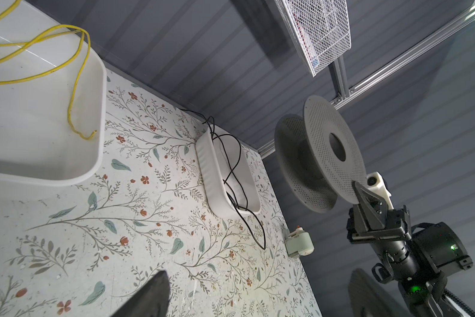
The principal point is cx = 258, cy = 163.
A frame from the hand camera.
in camera coordinates (x right, y down, z forward), what is the position of the perforated grey plastic spool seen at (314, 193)? use centimetres.
Answer:
[10.0, 4.8, 37.1]
